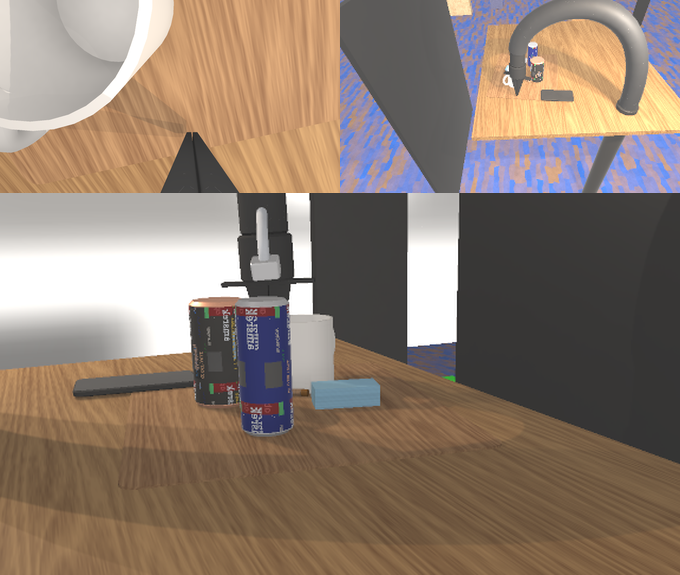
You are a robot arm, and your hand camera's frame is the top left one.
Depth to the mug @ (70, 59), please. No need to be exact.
0.12 meters

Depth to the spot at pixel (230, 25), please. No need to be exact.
0.13 meters

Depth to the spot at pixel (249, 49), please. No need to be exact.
0.13 meters

